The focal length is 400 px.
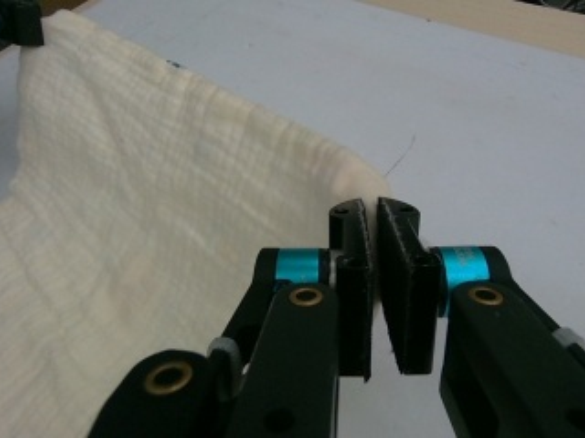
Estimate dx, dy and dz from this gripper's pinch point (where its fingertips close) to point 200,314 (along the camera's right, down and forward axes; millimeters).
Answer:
(-63, 39, 83)

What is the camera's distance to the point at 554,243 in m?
0.17

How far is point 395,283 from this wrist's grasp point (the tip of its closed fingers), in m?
0.03

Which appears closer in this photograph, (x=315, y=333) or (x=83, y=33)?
(x=315, y=333)

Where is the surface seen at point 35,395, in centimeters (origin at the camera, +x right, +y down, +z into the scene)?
(-12.2, 8.4, 20.1)

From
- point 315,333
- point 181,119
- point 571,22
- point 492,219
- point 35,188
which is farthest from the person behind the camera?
point 35,188

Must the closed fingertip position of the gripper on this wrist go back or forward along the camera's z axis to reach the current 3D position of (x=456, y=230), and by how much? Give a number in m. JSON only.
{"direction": "forward", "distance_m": 0.075}

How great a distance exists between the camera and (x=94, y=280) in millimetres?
233

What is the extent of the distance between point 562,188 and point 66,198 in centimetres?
29.3

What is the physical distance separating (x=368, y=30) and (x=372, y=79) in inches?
2.53

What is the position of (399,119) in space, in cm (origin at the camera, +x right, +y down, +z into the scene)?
(6.6, -6.2, 24.0)

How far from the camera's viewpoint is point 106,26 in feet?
1.47

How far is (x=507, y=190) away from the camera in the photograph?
0.624 feet

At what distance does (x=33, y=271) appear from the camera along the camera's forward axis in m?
0.25

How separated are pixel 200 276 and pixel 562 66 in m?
0.24

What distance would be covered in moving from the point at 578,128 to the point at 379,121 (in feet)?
0.36

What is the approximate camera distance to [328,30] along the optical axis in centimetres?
32.3

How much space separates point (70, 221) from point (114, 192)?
44mm

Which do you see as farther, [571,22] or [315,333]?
[571,22]

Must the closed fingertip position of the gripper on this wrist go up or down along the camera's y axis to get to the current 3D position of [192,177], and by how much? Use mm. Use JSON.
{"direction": "up", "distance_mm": 27}

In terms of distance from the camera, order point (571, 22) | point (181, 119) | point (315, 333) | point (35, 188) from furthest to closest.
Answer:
point (35, 188) → point (571, 22) → point (181, 119) → point (315, 333)

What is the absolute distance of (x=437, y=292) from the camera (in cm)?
7.6

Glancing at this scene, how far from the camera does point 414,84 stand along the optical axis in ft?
0.84

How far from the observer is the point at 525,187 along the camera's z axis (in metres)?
0.19

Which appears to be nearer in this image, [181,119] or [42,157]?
[181,119]

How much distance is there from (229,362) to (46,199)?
0.27 m

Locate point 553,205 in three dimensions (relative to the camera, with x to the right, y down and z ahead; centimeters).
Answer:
(12.4, -0.7, 17.8)
